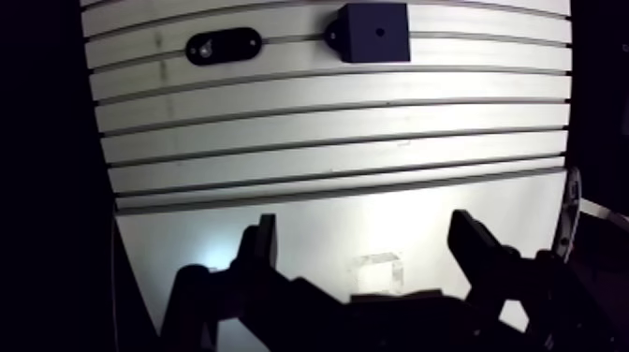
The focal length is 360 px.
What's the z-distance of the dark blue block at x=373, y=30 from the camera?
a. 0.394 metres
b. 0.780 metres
a

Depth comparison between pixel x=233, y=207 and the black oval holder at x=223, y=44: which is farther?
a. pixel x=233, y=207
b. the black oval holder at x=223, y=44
a

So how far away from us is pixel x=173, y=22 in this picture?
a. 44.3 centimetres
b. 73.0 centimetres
a

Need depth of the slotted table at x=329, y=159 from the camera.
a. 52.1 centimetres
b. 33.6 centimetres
a

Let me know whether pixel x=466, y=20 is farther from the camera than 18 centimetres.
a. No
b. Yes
b

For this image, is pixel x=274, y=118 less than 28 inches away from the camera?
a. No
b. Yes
b

